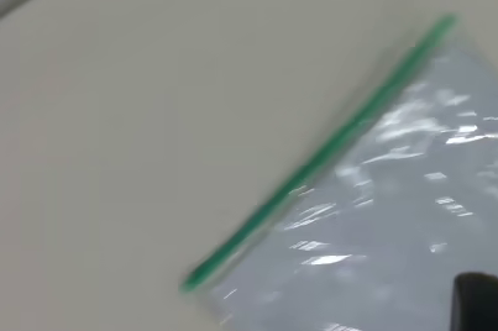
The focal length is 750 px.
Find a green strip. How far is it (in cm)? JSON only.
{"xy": [408, 66], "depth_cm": 67.3}
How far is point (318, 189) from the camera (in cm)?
63.5
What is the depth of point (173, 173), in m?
0.626
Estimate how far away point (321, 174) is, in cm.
63.8
